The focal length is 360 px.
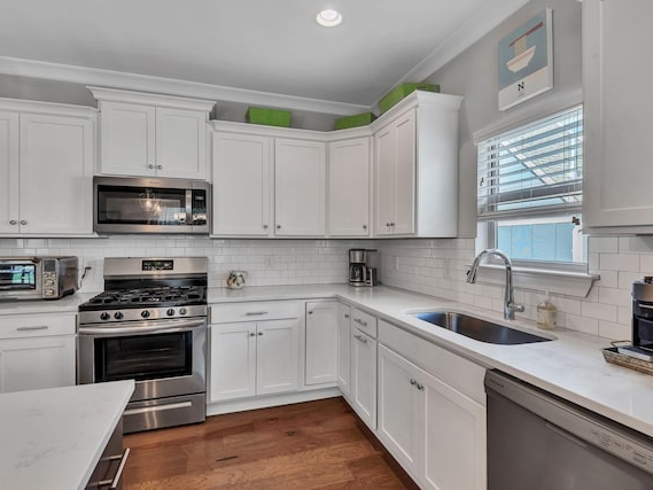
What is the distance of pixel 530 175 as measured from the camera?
2.02m

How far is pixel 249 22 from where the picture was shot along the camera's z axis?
90.6 inches

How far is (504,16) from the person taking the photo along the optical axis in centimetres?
210

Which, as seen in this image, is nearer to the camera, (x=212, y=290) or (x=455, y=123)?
(x=455, y=123)

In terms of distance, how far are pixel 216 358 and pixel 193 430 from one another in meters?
0.52

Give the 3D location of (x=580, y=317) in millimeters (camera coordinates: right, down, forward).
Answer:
(1194, 340, 1702)

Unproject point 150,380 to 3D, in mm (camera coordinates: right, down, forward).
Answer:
(-1261, 972, 2580)

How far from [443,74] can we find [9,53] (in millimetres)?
3261

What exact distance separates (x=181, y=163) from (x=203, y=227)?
0.56 m

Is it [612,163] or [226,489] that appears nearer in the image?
[612,163]

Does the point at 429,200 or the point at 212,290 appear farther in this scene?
the point at 212,290

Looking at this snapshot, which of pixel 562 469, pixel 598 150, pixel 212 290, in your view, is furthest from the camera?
pixel 212 290

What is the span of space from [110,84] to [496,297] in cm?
338

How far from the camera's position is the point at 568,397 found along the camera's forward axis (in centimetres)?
106

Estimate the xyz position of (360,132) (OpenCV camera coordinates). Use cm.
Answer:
(30, -99, 316)

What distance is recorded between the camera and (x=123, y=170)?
2.80 meters

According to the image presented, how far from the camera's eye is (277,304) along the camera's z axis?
2908mm

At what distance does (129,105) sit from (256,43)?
1123mm

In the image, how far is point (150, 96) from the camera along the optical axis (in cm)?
282

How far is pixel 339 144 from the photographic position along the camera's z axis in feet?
10.8

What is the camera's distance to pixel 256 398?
2.93 meters

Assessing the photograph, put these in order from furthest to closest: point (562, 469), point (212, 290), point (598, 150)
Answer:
point (212, 290) → point (598, 150) → point (562, 469)

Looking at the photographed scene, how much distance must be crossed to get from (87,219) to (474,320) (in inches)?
113
